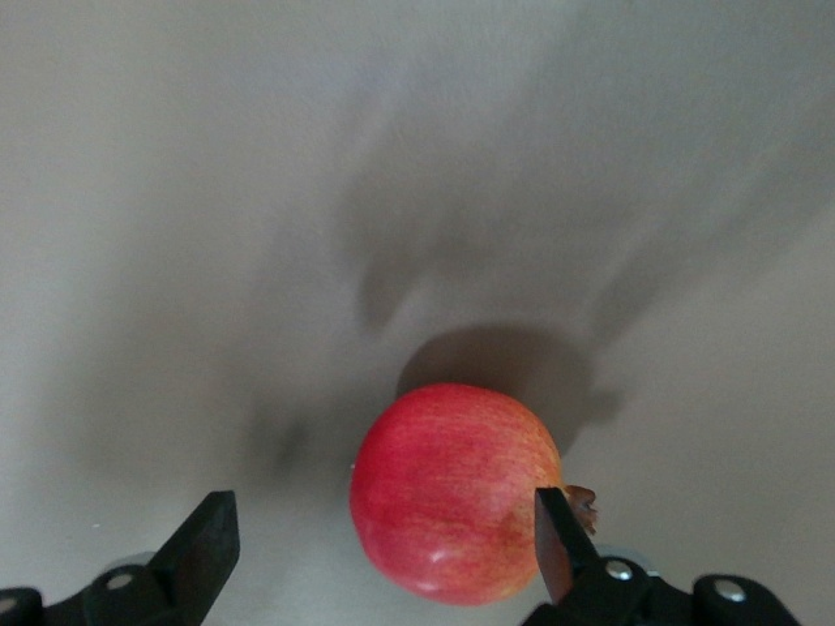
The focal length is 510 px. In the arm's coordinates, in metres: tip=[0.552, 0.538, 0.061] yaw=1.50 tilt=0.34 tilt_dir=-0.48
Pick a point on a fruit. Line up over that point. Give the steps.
Fruit: at (454, 491)
Spot straight below the gripper: (387, 498)
Offset right in the image: about 0.022 m
Offset up in the image: about 0.006 m
Image right, in the arm's axes = (cos(yaw), sin(yaw)) = (cos(1.50), sin(1.50)) = (0.071, 0.997)
Image up, in the arm's axes = (-sin(yaw), cos(yaw)) = (-0.997, 0.071)
Move = offset right * image right + offset up * image up = 0.022 * (0.071, 0.997) + 0.006 * (-0.997, 0.071) = (-0.004, 0.022) m
Target = tip + move = (0.552, 0.538) + (-0.004, 0.022) = (0.548, 0.560) m
Length of the move = sqrt((-0.004)^2 + 0.022^2) = 0.022 m
Already lined up (within 0.02 m)? 0.022 >= 0.02, so no
